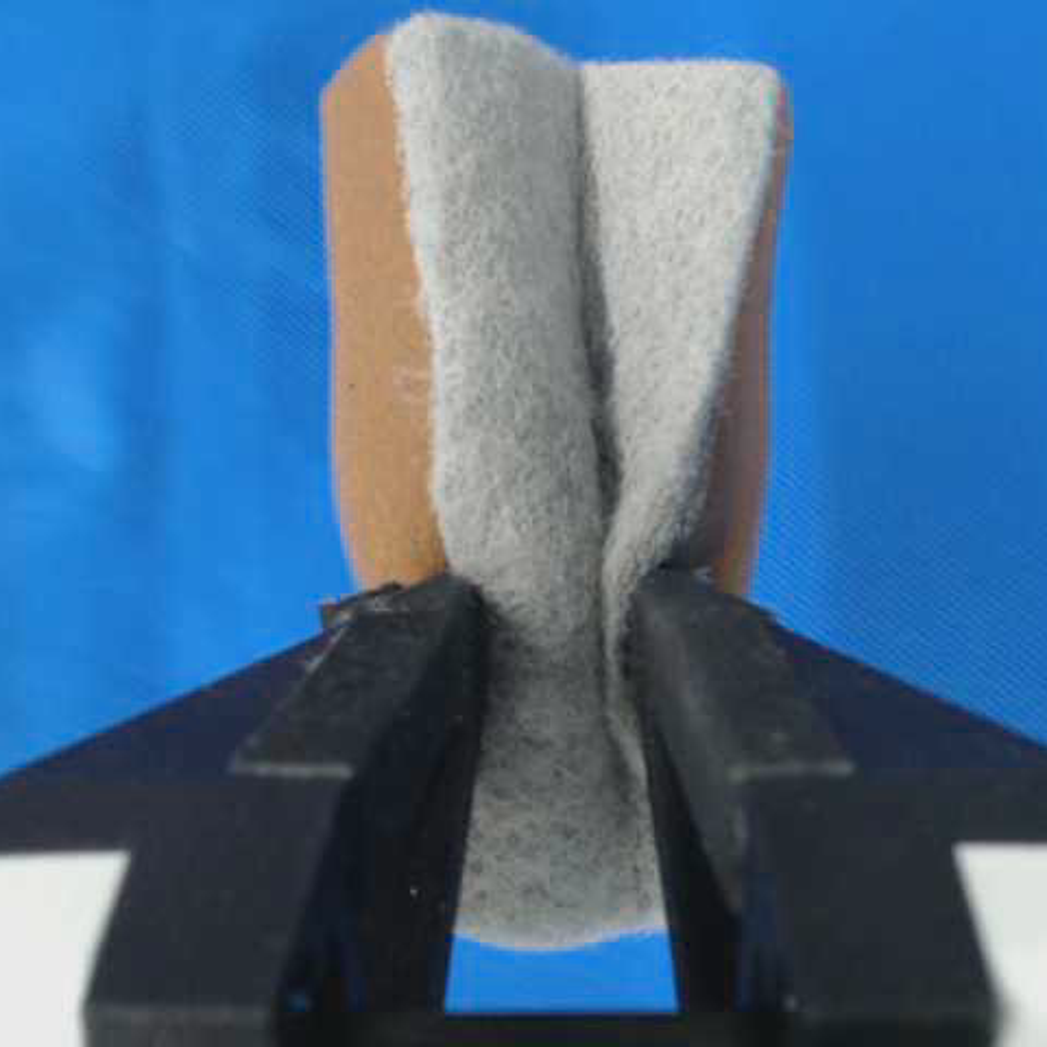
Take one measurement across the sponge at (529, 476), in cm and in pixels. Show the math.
Physical size ≈ 9.9 cm
Edge pixels: (496, 943), (560, 57)
Size in pixels = sqrt((560 - 496)^2 + (943 - 57)^2) = 888 px
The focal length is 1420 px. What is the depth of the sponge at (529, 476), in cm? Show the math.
Depth = focal length * physical size / size in pixels = 1420 * 9.9 / 888 = 15.8 cm
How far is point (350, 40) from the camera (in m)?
0.292
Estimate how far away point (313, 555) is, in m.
0.270
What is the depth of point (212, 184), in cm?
28.7
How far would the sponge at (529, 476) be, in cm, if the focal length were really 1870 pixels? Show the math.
Depth = focal length * physical size / size in pixels = 1870 * 9.9 / 888 = 20.8 cm
